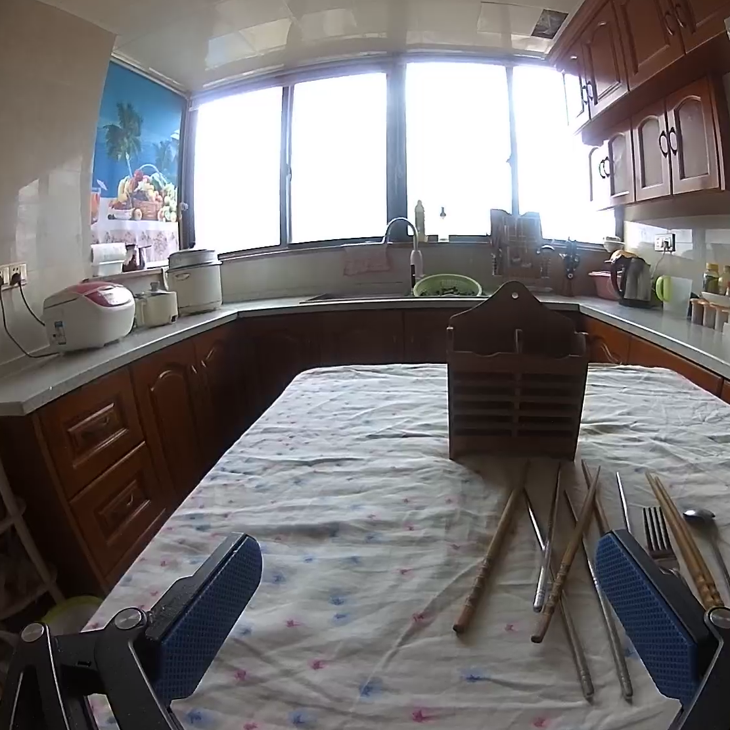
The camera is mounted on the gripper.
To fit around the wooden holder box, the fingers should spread 144 millimeters.
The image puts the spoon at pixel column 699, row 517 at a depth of 301 millimeters.
